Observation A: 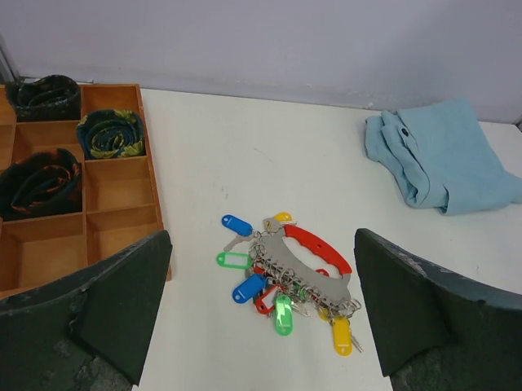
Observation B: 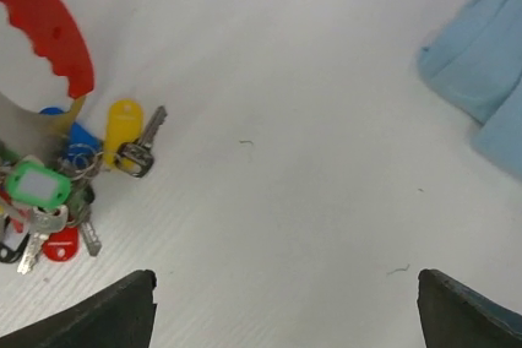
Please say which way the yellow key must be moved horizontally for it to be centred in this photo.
Right.
